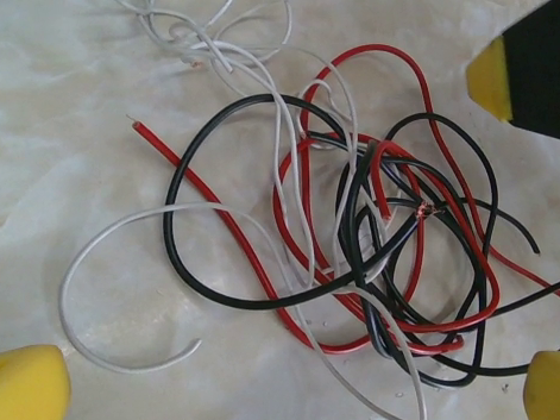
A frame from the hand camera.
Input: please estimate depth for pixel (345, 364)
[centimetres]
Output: It's 18.8 cm away.
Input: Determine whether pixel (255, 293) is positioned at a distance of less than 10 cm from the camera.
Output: No.
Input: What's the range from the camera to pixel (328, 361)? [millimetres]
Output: Estimated at 181 mm.
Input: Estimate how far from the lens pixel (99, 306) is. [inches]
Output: Looks like 5.9 in.
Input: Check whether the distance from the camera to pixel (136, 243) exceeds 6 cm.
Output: Yes.
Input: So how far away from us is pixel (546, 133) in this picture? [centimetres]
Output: Roughly 16.9 cm from the viewpoint.
